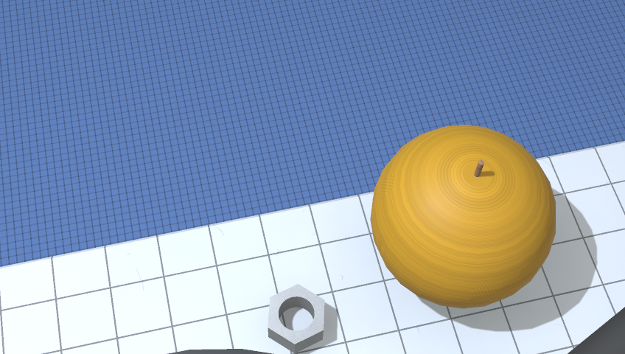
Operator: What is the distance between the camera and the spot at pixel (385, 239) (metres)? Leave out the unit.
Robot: 0.396
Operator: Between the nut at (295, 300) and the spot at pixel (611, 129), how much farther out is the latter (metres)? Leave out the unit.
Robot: 0.969
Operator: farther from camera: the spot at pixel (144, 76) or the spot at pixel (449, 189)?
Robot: spot at pixel (144, 76)
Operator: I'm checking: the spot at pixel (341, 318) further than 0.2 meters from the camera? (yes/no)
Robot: Yes
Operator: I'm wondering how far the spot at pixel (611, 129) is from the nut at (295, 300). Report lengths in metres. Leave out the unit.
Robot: 1.086
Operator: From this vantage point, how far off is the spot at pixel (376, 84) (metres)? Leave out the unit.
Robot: 1.425
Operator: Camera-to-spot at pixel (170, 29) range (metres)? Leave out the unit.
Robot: 1.472
